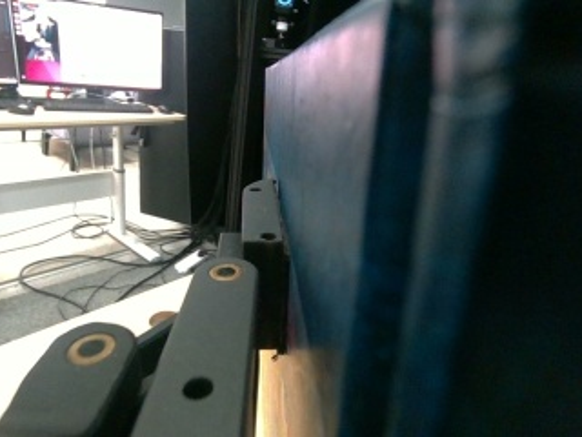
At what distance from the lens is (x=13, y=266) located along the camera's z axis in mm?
1774

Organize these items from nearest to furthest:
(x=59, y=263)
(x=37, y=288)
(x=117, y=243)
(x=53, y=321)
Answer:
(x=53, y=321), (x=37, y=288), (x=59, y=263), (x=117, y=243)

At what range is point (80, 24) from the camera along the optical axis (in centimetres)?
163.0

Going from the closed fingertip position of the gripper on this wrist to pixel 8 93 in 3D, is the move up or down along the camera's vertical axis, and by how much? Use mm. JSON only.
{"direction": "up", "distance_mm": 525}

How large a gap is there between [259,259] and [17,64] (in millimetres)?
1987

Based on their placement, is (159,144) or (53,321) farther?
(159,144)

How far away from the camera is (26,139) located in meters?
3.56

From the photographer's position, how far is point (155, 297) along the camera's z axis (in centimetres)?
63.0

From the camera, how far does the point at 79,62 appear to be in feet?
5.52

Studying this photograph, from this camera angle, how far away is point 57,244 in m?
2.03

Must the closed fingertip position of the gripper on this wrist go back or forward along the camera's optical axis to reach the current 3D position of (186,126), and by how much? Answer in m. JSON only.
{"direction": "forward", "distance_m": 1.602}

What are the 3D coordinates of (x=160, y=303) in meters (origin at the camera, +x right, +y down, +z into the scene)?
(-0.207, 0.135, 0.618)

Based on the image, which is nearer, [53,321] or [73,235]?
[53,321]

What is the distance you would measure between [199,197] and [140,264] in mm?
448

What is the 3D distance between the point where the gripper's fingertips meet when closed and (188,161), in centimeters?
186.5

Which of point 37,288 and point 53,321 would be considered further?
point 37,288

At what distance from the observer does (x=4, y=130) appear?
1288mm

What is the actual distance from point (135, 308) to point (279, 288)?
56.6 cm

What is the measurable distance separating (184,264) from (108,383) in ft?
6.51

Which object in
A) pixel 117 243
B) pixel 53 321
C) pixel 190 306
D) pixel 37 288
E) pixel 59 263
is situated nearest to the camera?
pixel 190 306

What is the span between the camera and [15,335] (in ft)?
4.43

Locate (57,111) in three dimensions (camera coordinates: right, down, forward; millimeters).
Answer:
(-933, -425, 1518)

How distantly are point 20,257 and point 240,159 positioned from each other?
1217mm

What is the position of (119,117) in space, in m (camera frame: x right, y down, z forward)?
(-0.705, -0.414, 1.577)

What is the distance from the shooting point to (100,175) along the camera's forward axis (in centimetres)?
200.5

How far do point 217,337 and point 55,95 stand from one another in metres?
2.06

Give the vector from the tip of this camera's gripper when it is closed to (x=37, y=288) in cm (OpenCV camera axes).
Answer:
(-110.0, 30.1, 152.5)
